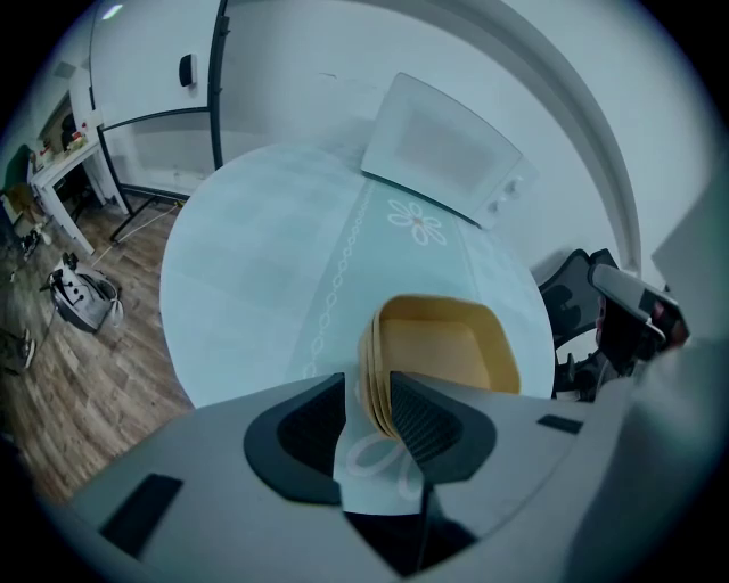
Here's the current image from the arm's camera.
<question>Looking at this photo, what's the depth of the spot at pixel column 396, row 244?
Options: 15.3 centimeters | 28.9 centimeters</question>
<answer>28.9 centimeters</answer>
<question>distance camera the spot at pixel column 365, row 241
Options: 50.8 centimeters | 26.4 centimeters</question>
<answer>26.4 centimeters</answer>
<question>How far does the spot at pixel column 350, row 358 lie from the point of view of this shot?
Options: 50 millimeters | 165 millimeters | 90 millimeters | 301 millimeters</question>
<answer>165 millimeters</answer>
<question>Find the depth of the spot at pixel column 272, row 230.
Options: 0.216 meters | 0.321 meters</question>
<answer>0.216 meters</answer>
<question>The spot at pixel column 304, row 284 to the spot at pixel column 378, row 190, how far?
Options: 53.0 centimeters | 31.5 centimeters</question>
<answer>31.5 centimeters</answer>
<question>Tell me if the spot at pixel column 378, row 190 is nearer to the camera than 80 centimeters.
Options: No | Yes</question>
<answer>Yes</answer>
